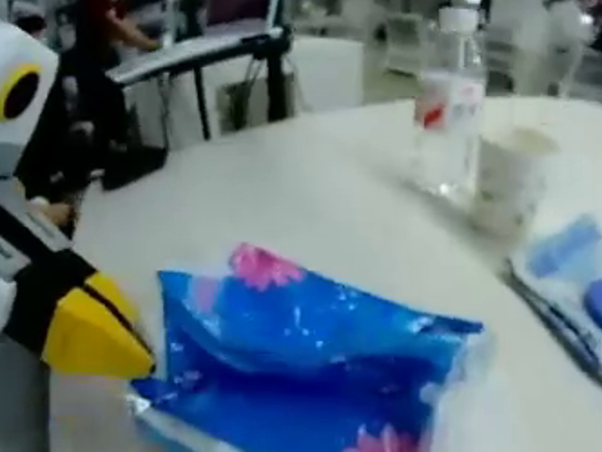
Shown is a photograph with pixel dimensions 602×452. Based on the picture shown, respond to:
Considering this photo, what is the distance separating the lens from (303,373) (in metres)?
0.141

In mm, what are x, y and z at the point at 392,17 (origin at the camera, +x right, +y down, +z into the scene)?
(600, -1733, 2768)

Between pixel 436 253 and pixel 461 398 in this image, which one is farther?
pixel 436 253

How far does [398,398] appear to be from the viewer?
4.73 inches

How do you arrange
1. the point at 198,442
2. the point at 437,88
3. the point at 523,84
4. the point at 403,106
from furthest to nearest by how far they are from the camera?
the point at 523,84 → the point at 403,106 → the point at 437,88 → the point at 198,442

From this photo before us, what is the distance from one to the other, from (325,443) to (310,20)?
5.696 meters

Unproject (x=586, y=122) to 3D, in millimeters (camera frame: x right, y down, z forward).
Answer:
(551, -247, 611)

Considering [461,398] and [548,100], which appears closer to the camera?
[461,398]

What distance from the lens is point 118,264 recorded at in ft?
1.060

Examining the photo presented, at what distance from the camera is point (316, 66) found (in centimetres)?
185.6

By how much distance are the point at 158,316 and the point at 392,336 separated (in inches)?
7.04

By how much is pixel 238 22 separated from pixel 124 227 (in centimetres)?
43.5

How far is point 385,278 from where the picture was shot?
0.255 m

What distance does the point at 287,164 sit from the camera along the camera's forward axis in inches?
17.69

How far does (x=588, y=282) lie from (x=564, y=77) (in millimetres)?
2977

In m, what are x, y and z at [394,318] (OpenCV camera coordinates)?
(0.040, 0.040, 0.158)

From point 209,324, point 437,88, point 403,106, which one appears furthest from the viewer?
point 403,106

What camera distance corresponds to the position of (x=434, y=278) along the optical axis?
9.78 inches

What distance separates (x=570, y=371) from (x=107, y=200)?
510 millimetres

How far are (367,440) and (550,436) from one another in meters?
0.100

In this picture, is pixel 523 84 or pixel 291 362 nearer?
pixel 291 362

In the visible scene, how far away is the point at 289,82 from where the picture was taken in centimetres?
185.9

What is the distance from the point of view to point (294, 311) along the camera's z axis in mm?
168
